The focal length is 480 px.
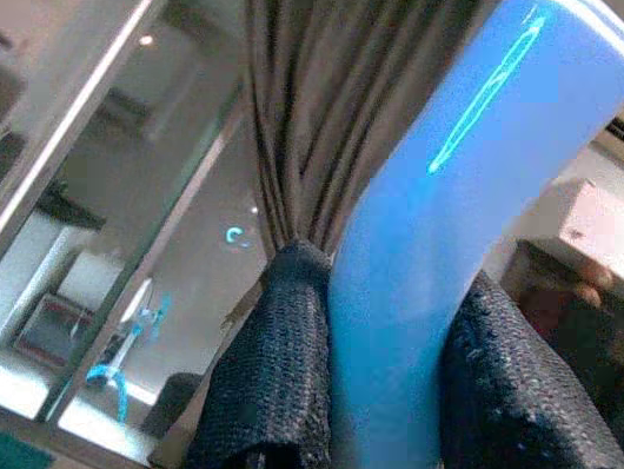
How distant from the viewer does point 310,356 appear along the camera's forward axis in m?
0.062

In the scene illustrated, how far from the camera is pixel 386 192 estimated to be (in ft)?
0.233

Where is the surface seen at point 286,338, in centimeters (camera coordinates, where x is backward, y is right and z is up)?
(-6.3, -0.3, -1.4)

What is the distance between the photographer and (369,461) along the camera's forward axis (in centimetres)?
7.3

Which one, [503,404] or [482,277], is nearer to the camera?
[503,404]

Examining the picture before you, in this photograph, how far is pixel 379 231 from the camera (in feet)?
0.229

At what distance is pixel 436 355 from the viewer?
70 mm

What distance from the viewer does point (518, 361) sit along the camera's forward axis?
5.9cm

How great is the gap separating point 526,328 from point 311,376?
3.2cm

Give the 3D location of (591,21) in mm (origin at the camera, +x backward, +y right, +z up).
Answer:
(-65, 39, 30)

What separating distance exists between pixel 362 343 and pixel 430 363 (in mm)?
11

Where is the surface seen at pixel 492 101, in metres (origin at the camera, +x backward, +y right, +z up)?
(-0.066, 0.025, 0.019)

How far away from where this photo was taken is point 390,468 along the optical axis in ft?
0.239

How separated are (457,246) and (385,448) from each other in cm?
3.2

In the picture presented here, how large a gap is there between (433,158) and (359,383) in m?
0.035

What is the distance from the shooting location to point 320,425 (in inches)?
2.23

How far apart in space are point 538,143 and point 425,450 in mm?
49

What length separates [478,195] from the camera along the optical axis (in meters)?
0.068
